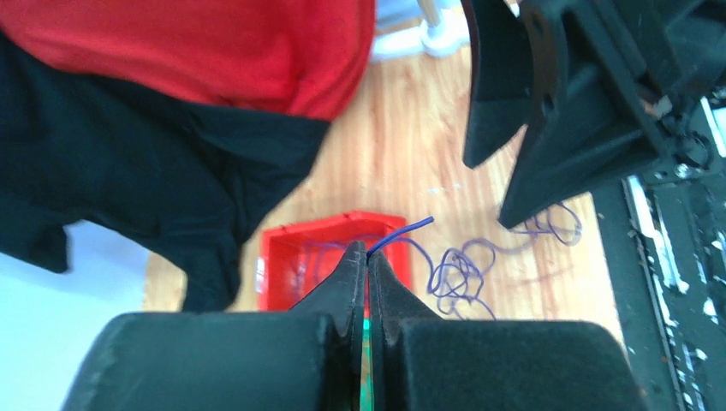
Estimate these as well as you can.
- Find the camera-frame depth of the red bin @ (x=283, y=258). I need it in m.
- 0.494 metres.
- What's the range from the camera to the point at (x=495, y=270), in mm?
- 431 millimetres.
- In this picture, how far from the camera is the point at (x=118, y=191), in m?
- 0.452 metres.
